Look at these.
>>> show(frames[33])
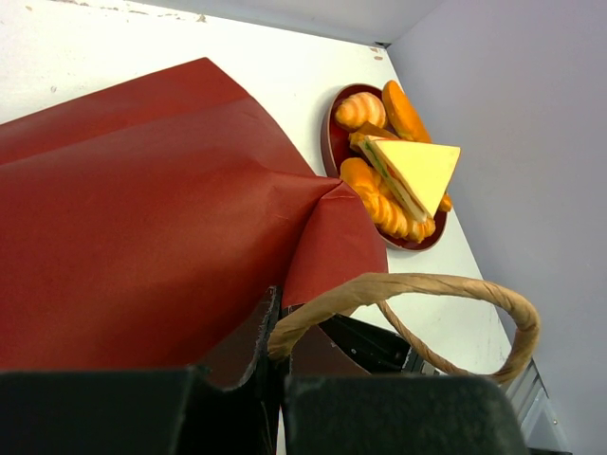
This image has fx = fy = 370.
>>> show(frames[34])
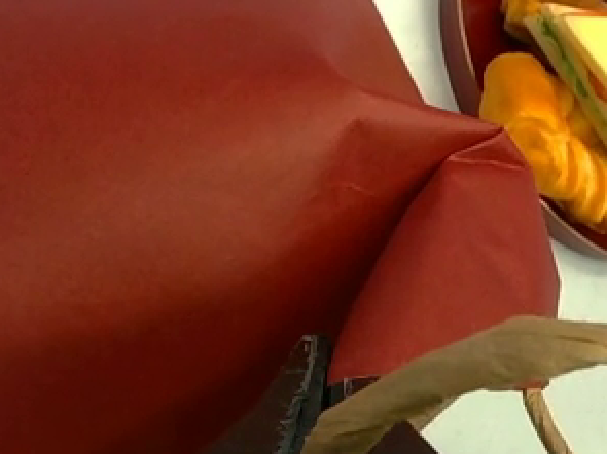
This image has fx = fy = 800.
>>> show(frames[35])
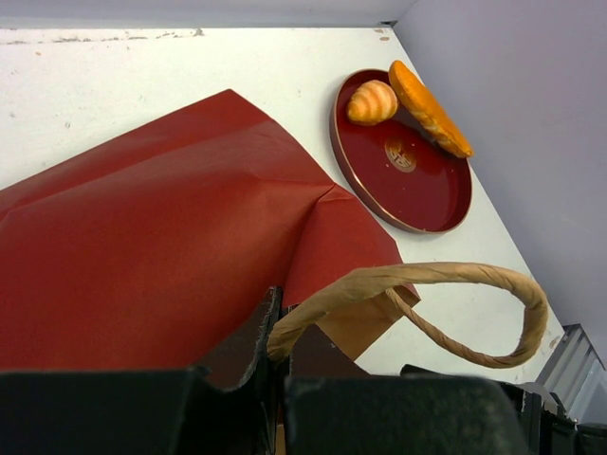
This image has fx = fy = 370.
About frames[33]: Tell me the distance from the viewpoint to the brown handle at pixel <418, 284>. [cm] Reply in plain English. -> Its depth is about 8.6 centimetres.
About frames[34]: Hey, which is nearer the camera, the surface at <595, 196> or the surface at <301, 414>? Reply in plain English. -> the surface at <301, 414>
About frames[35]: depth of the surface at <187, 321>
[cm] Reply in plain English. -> About 15.2 centimetres.
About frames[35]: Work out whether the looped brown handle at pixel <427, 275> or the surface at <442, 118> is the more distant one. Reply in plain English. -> That's the surface at <442, 118>.
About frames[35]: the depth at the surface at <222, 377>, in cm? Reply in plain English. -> The surface at <222, 377> sits about 7.4 centimetres away.
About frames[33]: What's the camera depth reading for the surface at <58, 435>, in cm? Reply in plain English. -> Its depth is about 3.0 centimetres.
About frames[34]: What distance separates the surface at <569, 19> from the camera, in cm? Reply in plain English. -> About 45.1 centimetres from the camera.
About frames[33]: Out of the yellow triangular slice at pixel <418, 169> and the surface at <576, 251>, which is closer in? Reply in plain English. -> The yellow triangular slice at pixel <418, 169>, by the look of it.
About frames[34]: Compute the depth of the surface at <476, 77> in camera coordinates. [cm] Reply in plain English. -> It's about 51.2 centimetres away.
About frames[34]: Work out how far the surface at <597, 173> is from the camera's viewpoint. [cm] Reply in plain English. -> Its depth is about 49.6 centimetres.
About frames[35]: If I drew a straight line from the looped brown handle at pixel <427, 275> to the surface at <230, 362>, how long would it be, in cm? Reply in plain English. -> Looks like 4.8 centimetres.
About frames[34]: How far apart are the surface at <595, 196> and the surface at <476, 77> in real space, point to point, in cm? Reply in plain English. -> They're about 10.9 centimetres apart.
